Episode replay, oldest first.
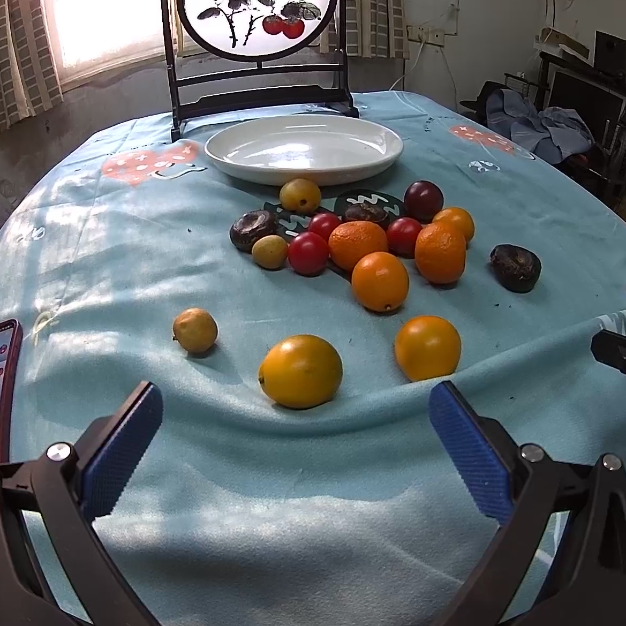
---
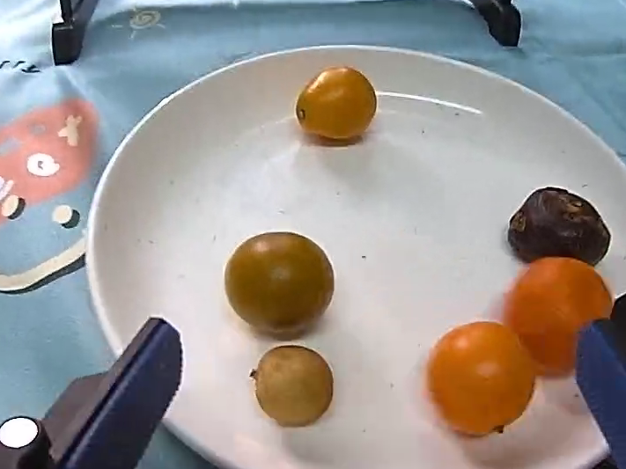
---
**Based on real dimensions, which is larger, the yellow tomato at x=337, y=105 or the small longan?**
yellow tomato

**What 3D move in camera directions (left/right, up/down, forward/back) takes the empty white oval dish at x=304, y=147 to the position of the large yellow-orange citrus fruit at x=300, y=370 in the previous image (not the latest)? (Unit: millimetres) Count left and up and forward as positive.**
(+11, -240, -287)

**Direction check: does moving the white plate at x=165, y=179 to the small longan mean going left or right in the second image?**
right

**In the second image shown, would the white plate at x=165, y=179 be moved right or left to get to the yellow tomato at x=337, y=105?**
right

